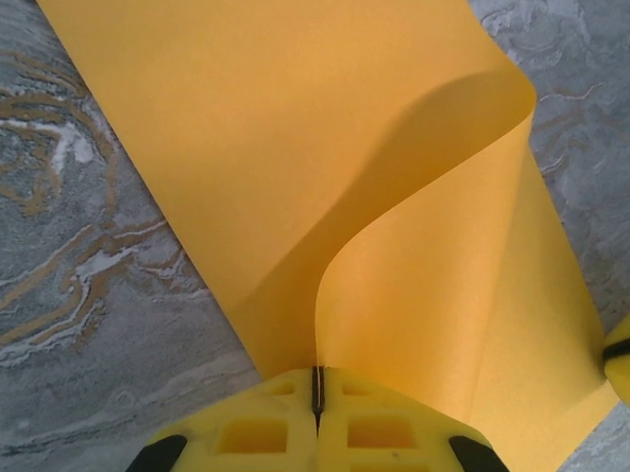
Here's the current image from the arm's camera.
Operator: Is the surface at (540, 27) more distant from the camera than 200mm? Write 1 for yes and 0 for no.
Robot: 0
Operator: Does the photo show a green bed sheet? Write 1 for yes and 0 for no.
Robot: 0
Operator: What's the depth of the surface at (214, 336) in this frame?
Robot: 88mm
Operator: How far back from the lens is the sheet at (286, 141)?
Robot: 92mm
